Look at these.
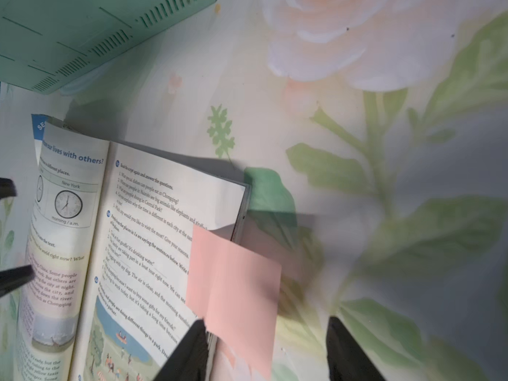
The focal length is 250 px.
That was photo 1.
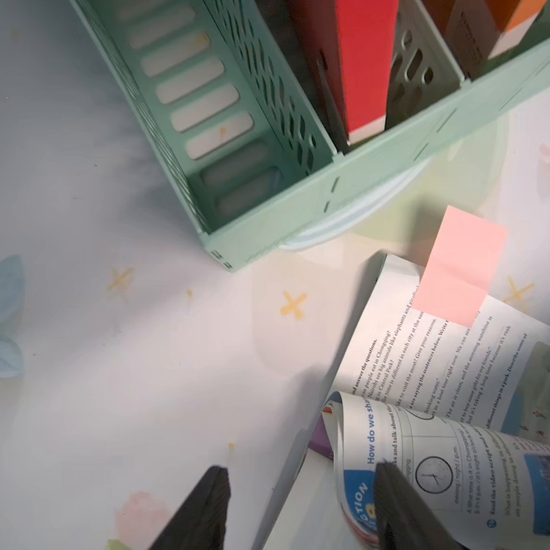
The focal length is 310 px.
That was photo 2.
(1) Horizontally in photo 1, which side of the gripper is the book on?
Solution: Left.
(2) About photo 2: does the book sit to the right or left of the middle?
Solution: Right.
